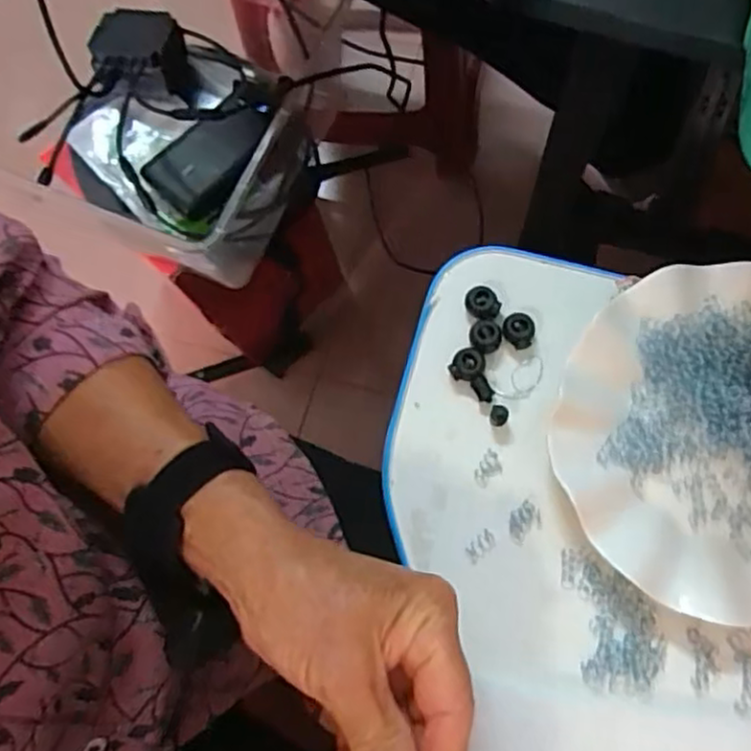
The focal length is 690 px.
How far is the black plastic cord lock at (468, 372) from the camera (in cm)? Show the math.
Edges: (452, 358), (494, 394)
Real span ≈ 3.0 cm
Span in the image = √((494 − 452)² + (394 − 358)²) = 55 px
Distance = focal length × real span / span in the image = 690 × 3.0 / 55 = 37.6 cm
